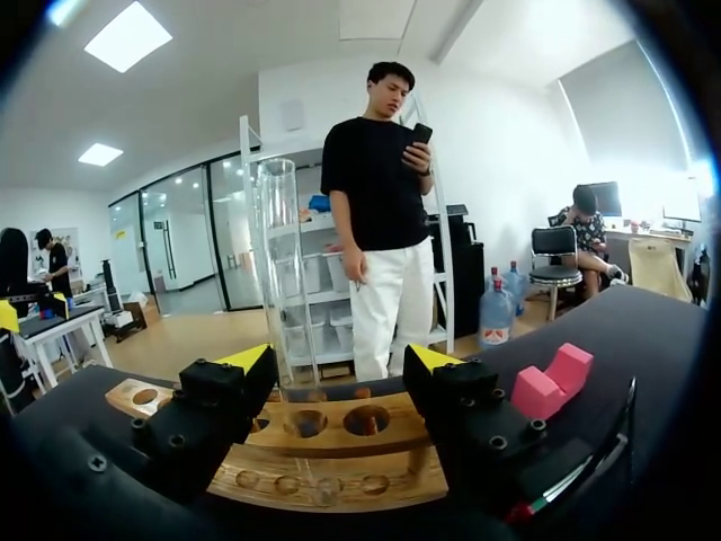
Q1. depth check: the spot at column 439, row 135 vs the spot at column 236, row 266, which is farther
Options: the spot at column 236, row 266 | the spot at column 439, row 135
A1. the spot at column 236, row 266

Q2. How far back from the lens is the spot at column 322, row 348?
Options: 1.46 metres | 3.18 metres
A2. 1.46 metres

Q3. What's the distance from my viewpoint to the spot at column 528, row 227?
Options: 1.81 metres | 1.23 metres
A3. 1.81 metres

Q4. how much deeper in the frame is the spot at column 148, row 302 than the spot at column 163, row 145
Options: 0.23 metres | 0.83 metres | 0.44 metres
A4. 0.44 metres

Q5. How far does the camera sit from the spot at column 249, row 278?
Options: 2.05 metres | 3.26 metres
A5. 3.26 metres

